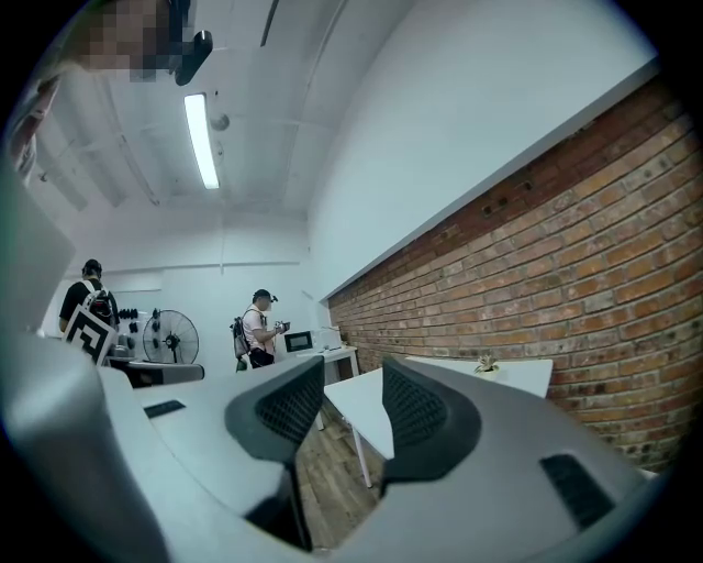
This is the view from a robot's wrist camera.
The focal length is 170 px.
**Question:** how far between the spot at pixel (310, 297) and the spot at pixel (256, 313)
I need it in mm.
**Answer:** 1027 mm

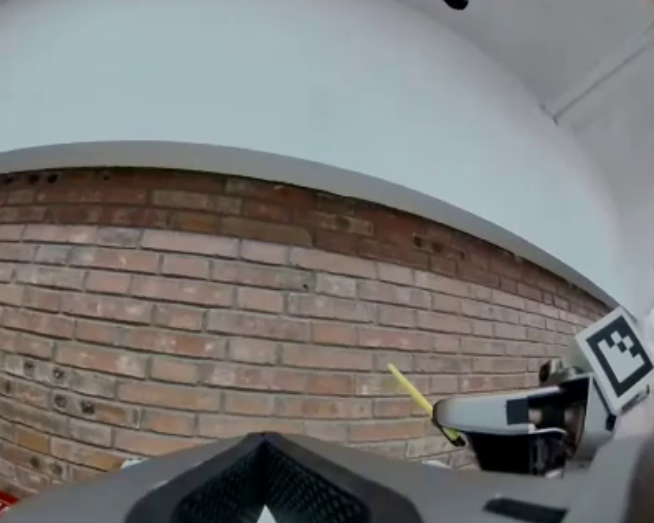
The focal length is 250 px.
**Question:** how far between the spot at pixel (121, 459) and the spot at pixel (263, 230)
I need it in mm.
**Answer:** 638 mm

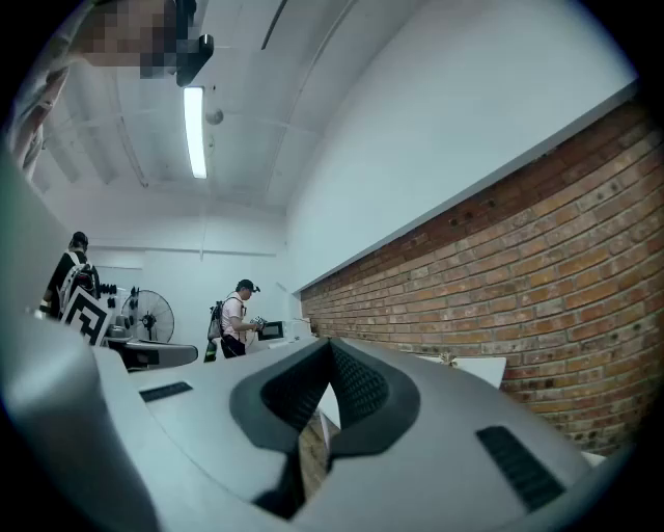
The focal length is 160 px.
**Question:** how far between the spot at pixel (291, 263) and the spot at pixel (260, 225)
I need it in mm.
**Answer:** 964 mm

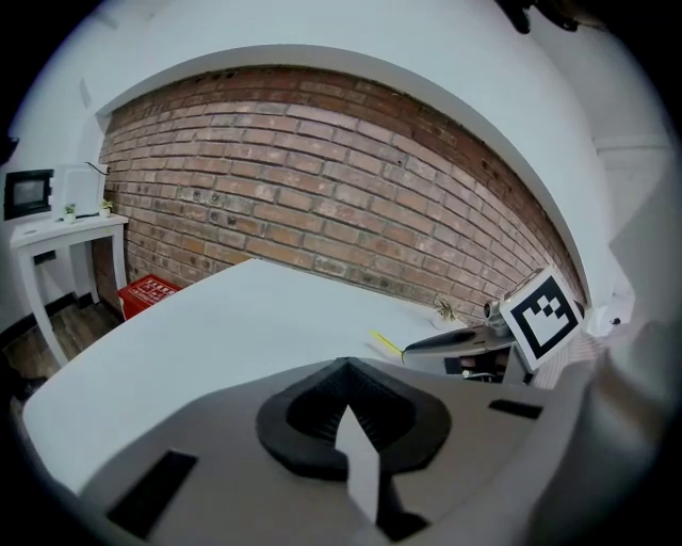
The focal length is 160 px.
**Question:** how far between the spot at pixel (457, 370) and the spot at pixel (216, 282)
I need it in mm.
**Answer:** 426 mm

